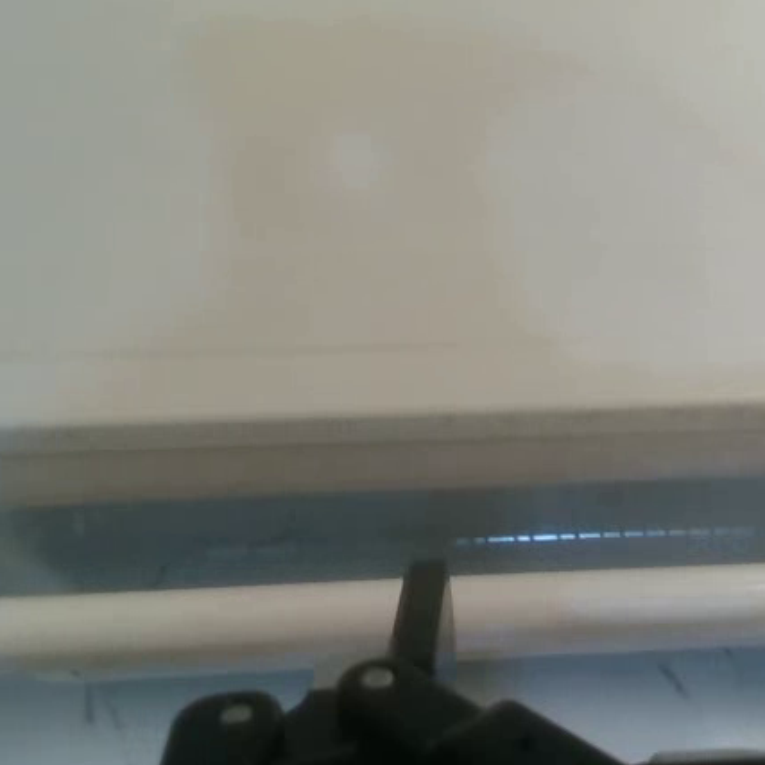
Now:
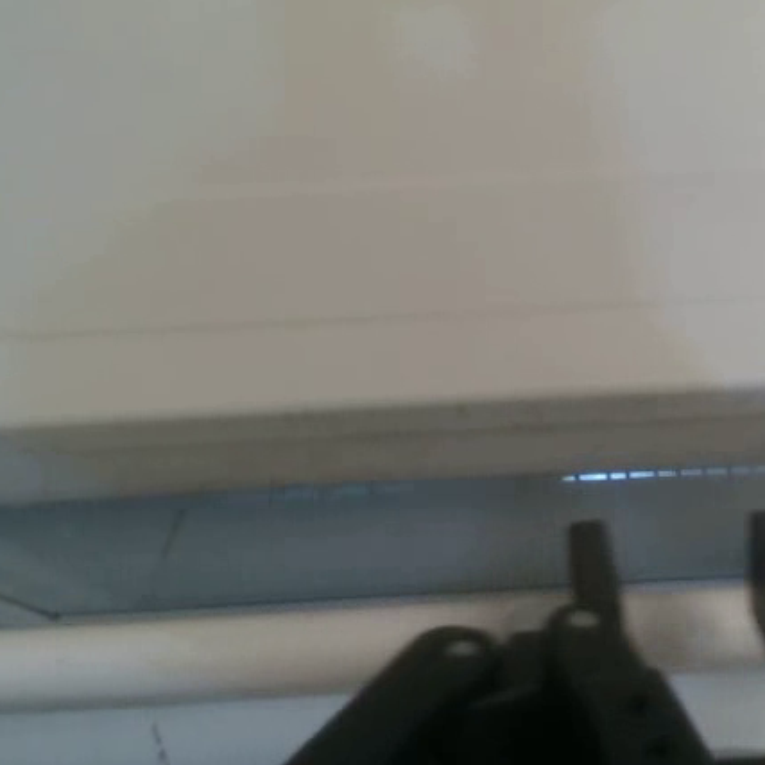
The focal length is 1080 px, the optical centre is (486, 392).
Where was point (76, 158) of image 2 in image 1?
[134, 218]
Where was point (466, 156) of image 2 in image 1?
[447, 224]
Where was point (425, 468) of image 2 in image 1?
[408, 476]
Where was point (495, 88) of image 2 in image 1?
[470, 173]
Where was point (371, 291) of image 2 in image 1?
[371, 325]
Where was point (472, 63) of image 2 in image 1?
[452, 154]
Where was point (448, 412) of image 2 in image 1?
[431, 422]
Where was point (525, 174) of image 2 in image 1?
[494, 239]
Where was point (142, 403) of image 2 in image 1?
[185, 409]
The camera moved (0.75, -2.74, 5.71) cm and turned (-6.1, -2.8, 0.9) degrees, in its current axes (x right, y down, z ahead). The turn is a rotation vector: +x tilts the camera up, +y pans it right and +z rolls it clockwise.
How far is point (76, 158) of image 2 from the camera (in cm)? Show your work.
In image 1: (134, 218)
Lens distortion: small
Corrected for the turn = (134, 218) rotated by (6.1, 2.8, -0.9) degrees = (181, 106)
Disparity in x = 181 - 76 = 105 px
Pixels from centre = 181 - 486 = -305 px
Depth = (focal length · move right - pixels from centre · move ahead) / disparity = (1080 · 0.75 - (-305) · 5.71) / 105 = (810 - (-1741.55)) / 105 = 2551.55 / 105 = 24.3 cm
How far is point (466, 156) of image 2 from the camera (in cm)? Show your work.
In image 1: (447, 224)
Lens distortion: small
Corrected for the turn = (447, 224) rotated by (6.1, 2.8, -0.9) degrees = (496, 104)
Disparity in y = 104 - 156 = -52 px
Pixels from centre = 104 - 392 = -288 px
Depth = (focal length · move down - pixels from centre · move ahead) / disparity = (1080 · (-2.74) - (-288) · 5.71) / (-52) = (-2959.2 - (-1644.48)) / (-52) = -1314.72 / (-52) = 25.3 cm
